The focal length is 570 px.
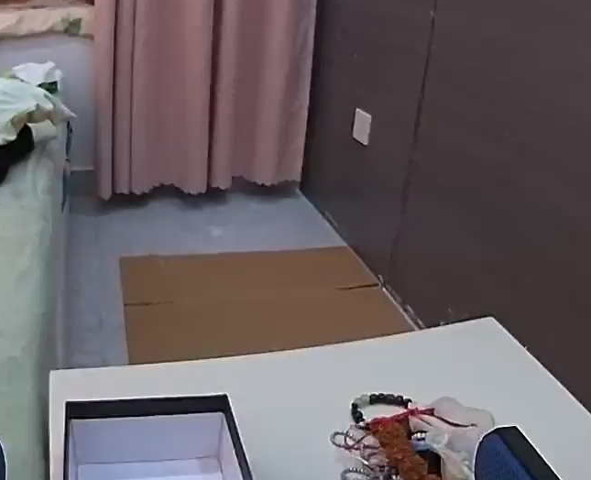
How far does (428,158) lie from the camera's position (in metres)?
1.31

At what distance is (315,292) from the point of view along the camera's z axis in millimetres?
1478

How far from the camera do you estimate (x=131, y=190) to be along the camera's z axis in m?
1.82

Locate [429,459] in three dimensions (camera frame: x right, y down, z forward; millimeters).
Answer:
(93, 146, 354)

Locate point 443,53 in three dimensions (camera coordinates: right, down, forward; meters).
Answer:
(0.346, -0.427, 1.220)

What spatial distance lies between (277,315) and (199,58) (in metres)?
0.84

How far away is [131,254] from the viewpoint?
5.107 feet

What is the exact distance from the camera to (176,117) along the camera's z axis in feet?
5.72

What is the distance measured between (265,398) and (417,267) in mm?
987

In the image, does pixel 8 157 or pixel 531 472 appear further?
pixel 8 157

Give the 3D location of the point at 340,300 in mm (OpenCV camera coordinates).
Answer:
(117, 157, 1458)

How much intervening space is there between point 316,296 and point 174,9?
0.96m

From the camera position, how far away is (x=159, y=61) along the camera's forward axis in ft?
5.44

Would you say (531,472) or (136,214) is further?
(136,214)

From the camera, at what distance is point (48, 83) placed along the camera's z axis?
51.97 inches

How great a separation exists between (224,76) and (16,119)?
97.8cm

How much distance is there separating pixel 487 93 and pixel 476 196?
21.7 cm

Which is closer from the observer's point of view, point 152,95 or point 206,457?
point 206,457

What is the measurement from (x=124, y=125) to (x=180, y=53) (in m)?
0.29

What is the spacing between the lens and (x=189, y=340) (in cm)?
123.6

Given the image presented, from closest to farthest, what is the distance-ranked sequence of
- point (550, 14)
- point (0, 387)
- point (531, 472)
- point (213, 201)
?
point (531, 472) < point (0, 387) < point (550, 14) < point (213, 201)

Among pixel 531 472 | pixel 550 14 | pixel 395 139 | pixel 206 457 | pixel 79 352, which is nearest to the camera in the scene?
pixel 531 472

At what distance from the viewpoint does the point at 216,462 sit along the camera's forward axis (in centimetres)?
36.9
